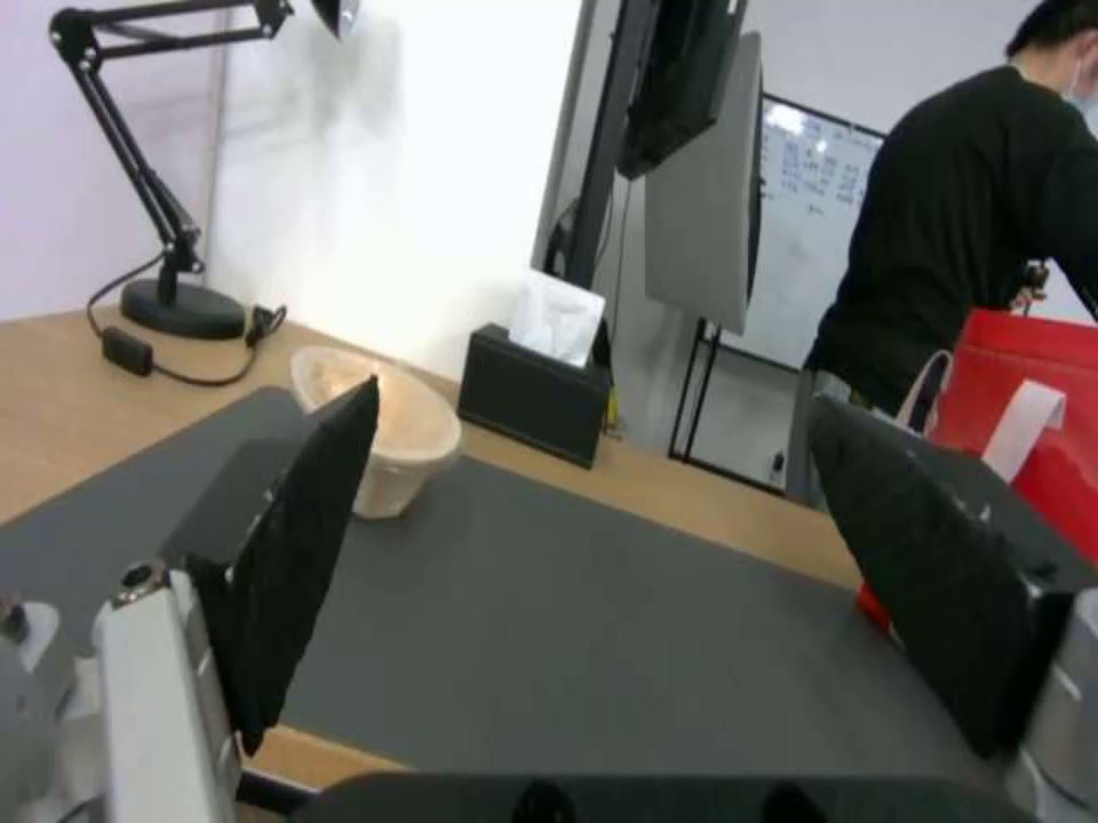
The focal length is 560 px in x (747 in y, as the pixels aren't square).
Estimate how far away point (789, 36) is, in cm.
270.6
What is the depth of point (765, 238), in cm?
272.1
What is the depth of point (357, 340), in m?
0.917
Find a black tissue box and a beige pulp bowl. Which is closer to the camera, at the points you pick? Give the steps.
Black tissue box: pixel (524, 396), depth ≈ 75.0 cm
Beige pulp bowl: pixel (406, 466), depth ≈ 42.9 cm
Comparison: 42.9 < 75.0
Closer to the camera: beige pulp bowl
